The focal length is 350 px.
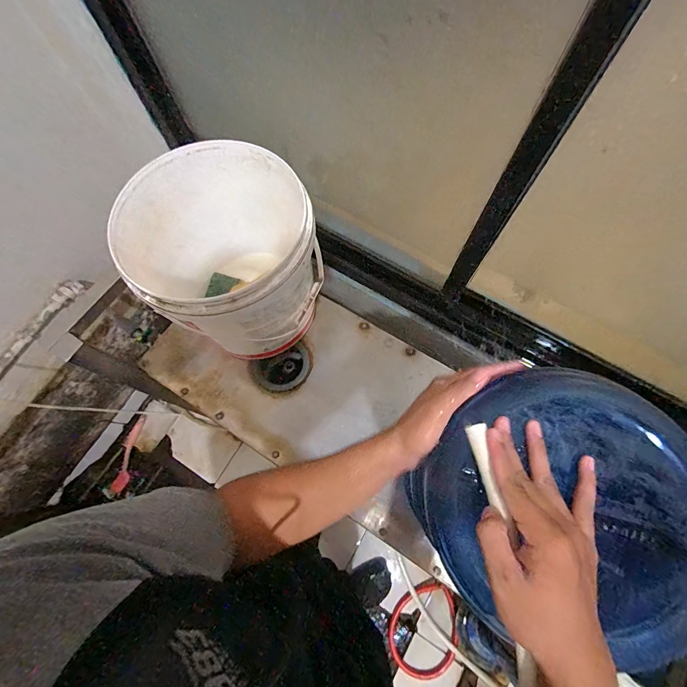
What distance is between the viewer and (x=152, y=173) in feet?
1.851

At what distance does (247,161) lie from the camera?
62.7 cm

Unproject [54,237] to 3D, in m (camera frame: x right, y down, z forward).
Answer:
(-0.768, -0.282, 0.927)

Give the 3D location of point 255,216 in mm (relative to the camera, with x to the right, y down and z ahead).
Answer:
(-187, -271, 743)

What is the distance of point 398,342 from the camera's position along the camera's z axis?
0.774 meters

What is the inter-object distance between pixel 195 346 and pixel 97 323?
47.4 cm

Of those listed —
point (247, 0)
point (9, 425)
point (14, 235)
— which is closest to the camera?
point (247, 0)

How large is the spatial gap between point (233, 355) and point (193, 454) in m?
0.838

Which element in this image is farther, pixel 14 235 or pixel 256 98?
pixel 14 235

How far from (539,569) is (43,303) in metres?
1.124

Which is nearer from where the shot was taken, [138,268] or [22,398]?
[138,268]

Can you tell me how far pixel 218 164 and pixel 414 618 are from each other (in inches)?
57.26

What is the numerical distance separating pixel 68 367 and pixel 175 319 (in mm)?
746

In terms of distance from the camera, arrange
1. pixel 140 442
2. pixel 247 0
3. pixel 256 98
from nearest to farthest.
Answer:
pixel 247 0 < pixel 256 98 < pixel 140 442

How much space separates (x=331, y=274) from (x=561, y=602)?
72.5 cm

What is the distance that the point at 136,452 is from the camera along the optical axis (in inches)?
54.75

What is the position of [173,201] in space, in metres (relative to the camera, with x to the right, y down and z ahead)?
(-0.290, -0.243, 0.596)

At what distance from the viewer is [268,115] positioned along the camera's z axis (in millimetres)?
619

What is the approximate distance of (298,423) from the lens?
72.7cm

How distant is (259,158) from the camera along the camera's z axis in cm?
60.0

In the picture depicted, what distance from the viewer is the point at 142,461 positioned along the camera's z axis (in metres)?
1.395

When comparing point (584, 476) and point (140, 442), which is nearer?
point (584, 476)

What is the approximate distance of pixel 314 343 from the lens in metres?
0.780
